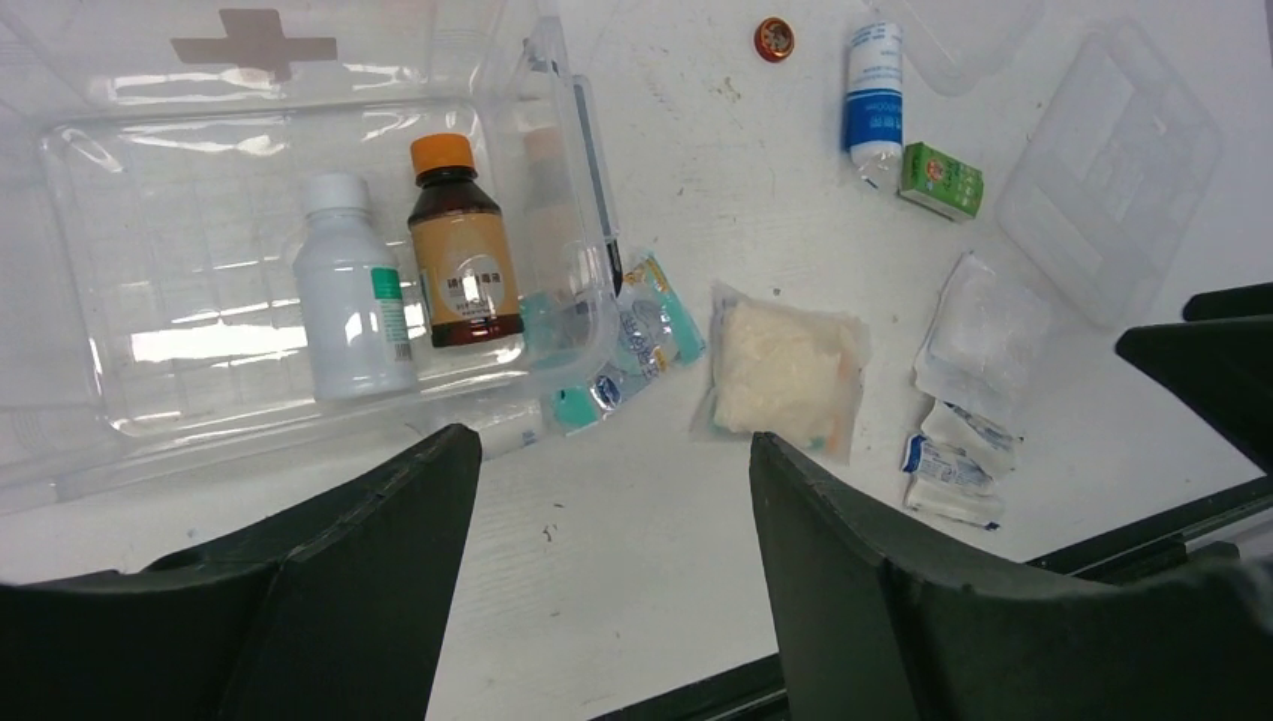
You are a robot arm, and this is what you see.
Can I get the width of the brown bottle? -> Something like 4.1 cm.
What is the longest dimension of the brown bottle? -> I'd say 10.0 cm.
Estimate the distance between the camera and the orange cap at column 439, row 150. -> I'd estimate 30.4 cm.
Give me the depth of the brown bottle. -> Roughly 29.7 cm.
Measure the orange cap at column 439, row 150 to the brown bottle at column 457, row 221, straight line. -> Close to 3.7 cm.
